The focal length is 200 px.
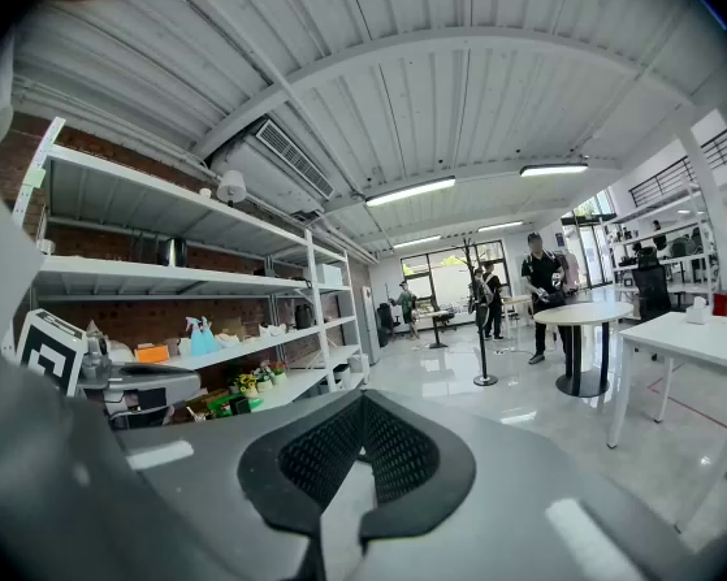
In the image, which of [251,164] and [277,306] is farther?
[277,306]

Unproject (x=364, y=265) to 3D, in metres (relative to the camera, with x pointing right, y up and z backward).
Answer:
(0.039, 0.778, -6.094)

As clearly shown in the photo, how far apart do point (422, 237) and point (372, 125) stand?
11.737ft

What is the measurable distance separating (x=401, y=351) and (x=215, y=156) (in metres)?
4.22

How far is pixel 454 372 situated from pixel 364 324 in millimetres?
1683

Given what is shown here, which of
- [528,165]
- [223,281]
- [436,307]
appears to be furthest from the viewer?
[436,307]

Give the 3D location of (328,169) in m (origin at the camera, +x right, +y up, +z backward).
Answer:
(-0.430, 1.487, -2.191)

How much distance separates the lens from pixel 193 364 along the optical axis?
644 mm

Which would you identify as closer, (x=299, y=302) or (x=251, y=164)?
(x=251, y=164)

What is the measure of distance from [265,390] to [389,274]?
494.1 cm

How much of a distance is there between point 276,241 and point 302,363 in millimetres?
1299

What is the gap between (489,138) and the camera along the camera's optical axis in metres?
1.75

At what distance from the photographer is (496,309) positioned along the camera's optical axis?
328.1 centimetres

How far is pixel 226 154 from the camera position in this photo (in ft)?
4.20

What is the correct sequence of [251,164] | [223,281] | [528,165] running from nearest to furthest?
[223,281] → [251,164] → [528,165]

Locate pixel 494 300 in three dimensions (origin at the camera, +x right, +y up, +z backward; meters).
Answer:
(2.486, -0.171, -3.279)

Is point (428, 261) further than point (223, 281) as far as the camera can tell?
Yes

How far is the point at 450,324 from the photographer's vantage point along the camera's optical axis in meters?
5.48

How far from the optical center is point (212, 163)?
134.5 centimetres

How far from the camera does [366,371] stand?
261.8 centimetres

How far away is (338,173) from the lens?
7.593 feet

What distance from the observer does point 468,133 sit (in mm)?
1706

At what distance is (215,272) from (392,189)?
2.49m
